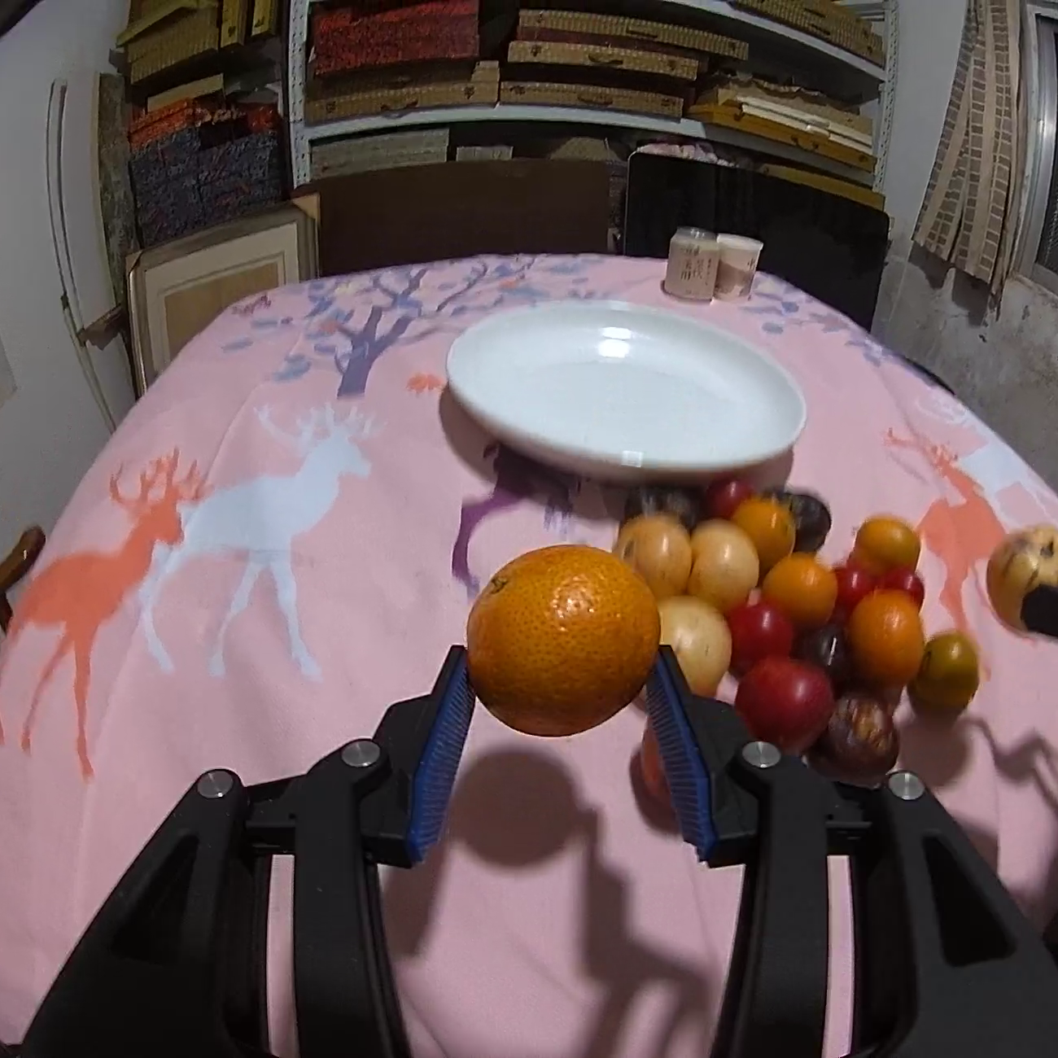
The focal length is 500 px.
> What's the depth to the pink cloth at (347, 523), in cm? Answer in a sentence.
The pink cloth at (347, 523) lies at roughly 25.4cm from the camera.
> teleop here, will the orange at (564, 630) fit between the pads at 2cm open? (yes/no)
No.
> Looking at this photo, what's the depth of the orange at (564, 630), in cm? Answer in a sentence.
The range from the camera to the orange at (564, 630) is 9.9cm.
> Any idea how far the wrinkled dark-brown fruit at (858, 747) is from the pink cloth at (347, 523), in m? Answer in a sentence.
The straight-line distance between the wrinkled dark-brown fruit at (858, 747) and the pink cloth at (347, 523) is 0.265m.
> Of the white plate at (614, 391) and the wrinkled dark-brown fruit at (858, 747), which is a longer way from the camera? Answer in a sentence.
For the white plate at (614, 391) versus the wrinkled dark-brown fruit at (858, 747), the deeper object is the white plate.
